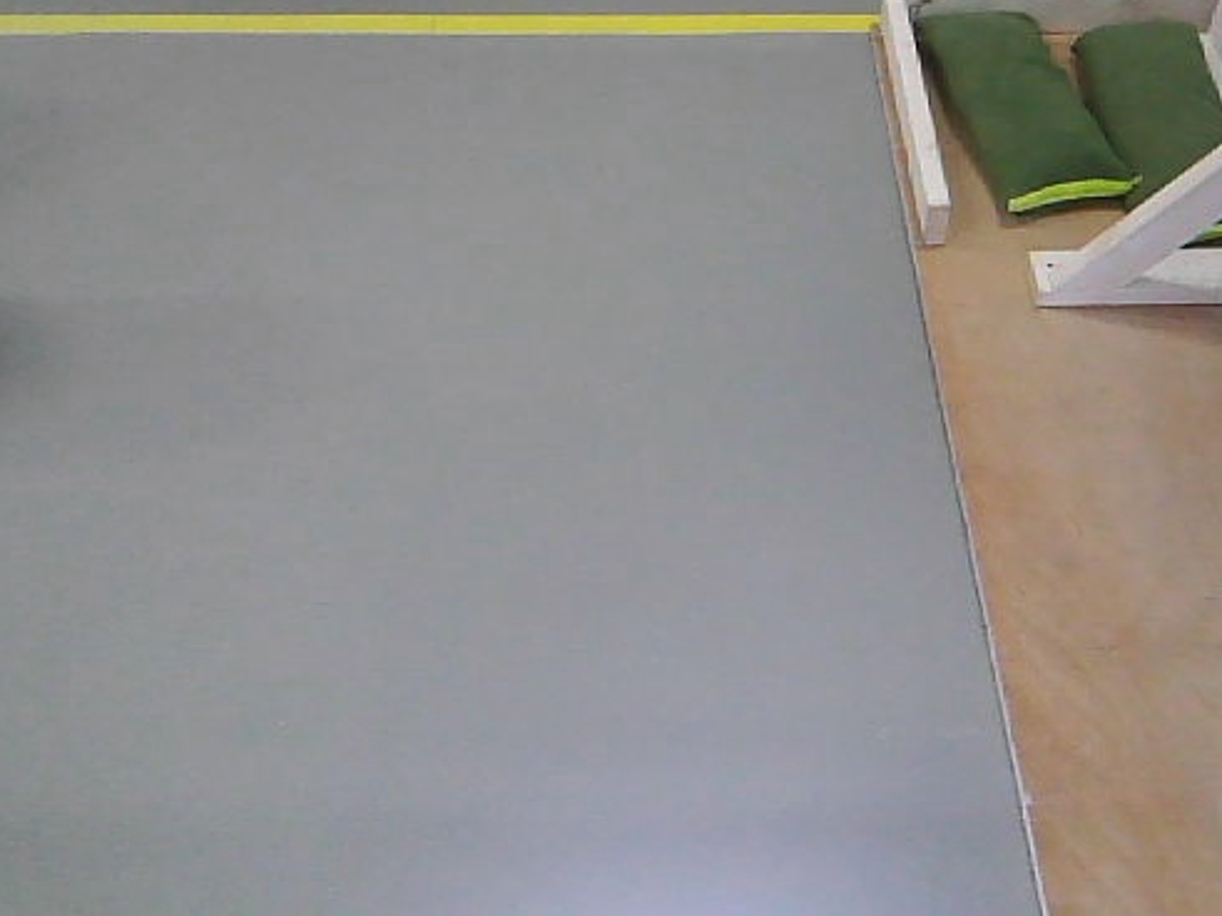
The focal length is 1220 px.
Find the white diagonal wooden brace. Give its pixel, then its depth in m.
(1183, 207), 1.580 m
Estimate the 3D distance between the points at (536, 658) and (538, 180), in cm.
81.8
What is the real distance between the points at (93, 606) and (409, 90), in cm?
99.0
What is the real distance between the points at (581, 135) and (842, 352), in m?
0.598
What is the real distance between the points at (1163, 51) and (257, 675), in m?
1.609
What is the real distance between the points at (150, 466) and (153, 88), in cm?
87.4
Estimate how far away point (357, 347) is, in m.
1.688
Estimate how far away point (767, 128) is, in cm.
199.5
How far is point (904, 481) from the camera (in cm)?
154.2
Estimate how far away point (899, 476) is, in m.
1.547
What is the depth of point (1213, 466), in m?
1.544
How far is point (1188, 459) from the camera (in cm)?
155.3
